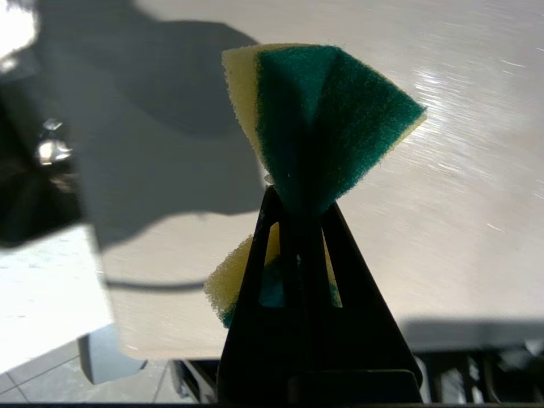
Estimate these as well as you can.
(1) So how far away from us is the spot at pixel (93,296) in this picture? No need to be exact.
Solution: 323 mm
(2) How far away does the spot at pixel (48,302) sit from the point where this was shot? No need to be exact.
Solution: 308 mm
(3) If you measured straight from the spot at pixel (106,372) to the spot at pixel (51,337) with a ruler, what would you get? No need to be exact.
Solution: 826 mm
(4) distance camera the spot at pixel (36,343)
No need to be exact.
Solution: 312 mm
(5) If I'm looking through this camera, how far away is the spot at pixel (51,337)? No need to be exact.
Solution: 316 mm
(6) At what distance from the camera does the spot at pixel (36,259) appear? No need to be exact.
Solution: 295 mm
(7) Depth ordering question: the spot at pixel (106,372) in front of the spot at pixel (519,363) relative to the camera? Return a boolean.
Solution: false
